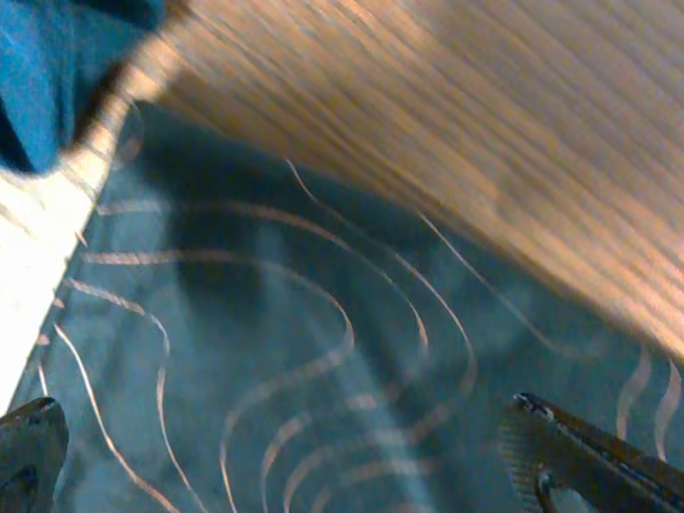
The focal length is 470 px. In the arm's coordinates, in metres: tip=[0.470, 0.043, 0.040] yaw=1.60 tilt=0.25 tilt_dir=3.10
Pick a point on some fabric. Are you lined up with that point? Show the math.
Fabric: at (291, 348)
Where the gripper would land: (279, 335)
Offset right in the image ≈ 0.004 m
Offset up in the image ≈ -0.004 m
Image right, in the arm's axes = (cos(yaw), sin(yaw)) = (cos(1.60), sin(1.60)) = (-0.029, 1.000)
Image up, in the arm's axes = (-sin(yaw), cos(yaw)) = (-1.000, -0.029)
Move = offset right × image right + offset up × image up = 0.004 × (-0.029, 1.000) + (-0.004) × (-1.000, -0.029) = (0.004, 0.004) m
Target = tip + move = (0.470, 0.043) + (0.004, 0.004) = (0.474, 0.047) m
Length of the move = √(0.004² + 0.004²) = 0.006 m
Lined up (within 0.02 m)? 0.006 < 0.02, so yes
